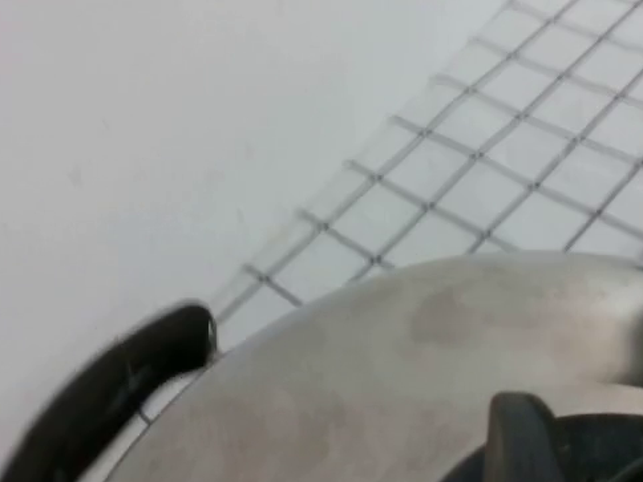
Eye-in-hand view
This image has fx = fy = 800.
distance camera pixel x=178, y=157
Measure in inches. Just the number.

15.5

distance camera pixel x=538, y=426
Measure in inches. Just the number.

3.9

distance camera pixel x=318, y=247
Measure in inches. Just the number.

18.3

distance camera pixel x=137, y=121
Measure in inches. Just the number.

14.4

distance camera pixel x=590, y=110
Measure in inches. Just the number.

19.5

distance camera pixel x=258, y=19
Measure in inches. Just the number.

15.4

